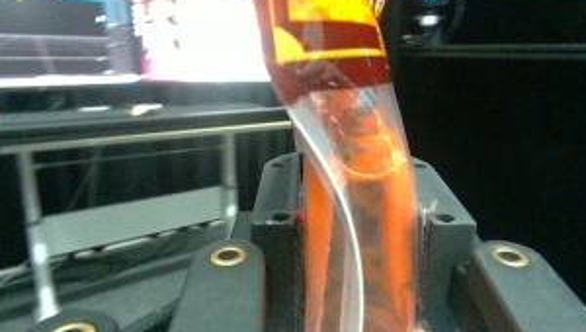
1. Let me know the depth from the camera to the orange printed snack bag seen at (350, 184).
0.071 m
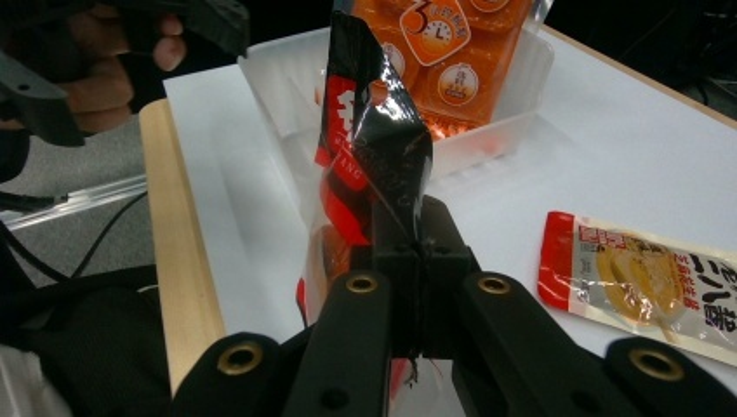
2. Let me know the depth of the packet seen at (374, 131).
0.108 m
